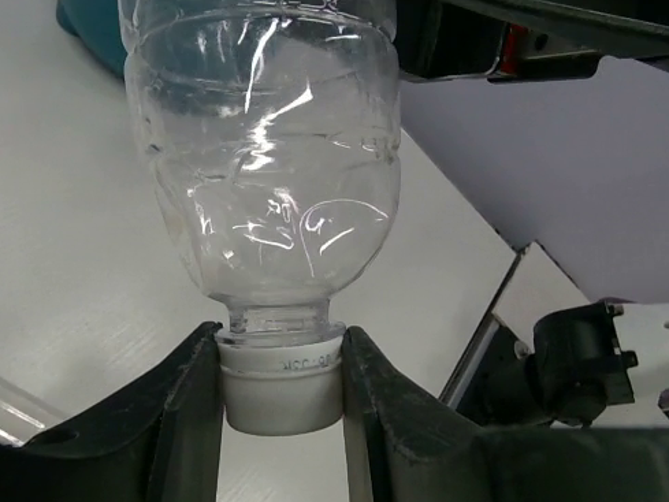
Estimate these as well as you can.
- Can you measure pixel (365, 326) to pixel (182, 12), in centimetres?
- Just about 41.3 centimetres.
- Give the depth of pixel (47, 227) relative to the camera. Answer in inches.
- Pixel (47, 227) sits about 14.7 inches away.
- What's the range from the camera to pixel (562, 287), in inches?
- It's 29.3 inches away.
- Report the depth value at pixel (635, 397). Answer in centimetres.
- Pixel (635, 397) sits about 44.0 centimetres away.
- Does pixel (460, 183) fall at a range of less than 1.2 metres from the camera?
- yep
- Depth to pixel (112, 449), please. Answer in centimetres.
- The depth is 6.2 centimetres.
